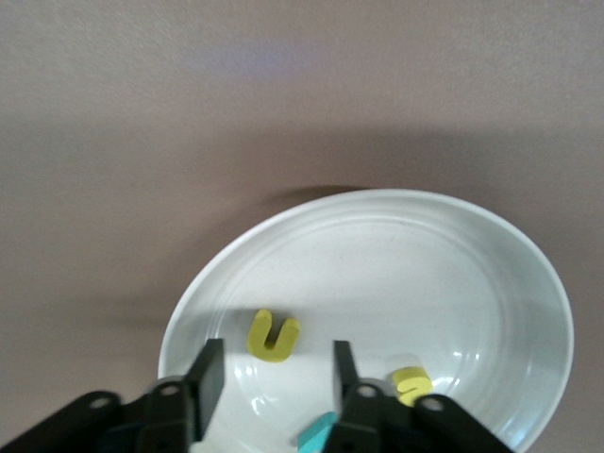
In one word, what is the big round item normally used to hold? Food
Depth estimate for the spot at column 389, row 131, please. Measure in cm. 16.2 cm.
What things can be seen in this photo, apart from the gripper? A white dish, two yellow pieces, a turquoise piece and a plain surface
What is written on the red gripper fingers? The gripper fingers are black, not red, and no writing is visible on them.
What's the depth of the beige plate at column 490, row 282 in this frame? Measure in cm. 17.9 cm.
